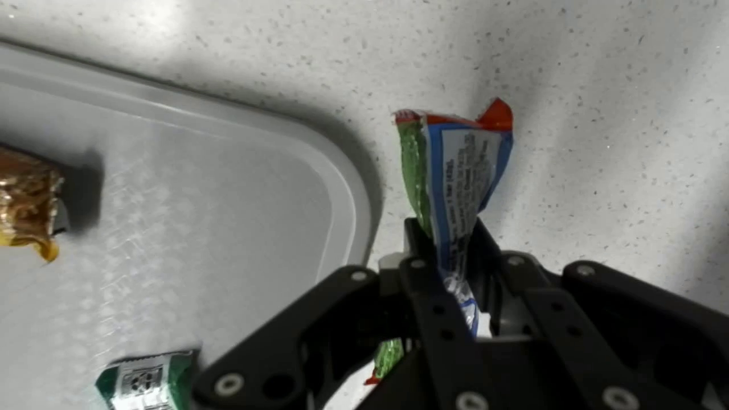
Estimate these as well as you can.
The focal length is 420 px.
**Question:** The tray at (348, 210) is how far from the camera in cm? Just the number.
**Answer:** 23

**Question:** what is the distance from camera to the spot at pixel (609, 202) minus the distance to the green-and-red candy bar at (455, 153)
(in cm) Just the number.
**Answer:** 13

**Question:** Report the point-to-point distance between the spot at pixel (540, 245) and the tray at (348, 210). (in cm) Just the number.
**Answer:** 13

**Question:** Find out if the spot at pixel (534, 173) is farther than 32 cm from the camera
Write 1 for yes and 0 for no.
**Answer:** 0

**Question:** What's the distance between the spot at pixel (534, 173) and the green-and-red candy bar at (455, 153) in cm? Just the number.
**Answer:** 13

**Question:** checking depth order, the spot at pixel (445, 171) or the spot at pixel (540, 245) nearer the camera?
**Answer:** spot at pixel (445, 171)

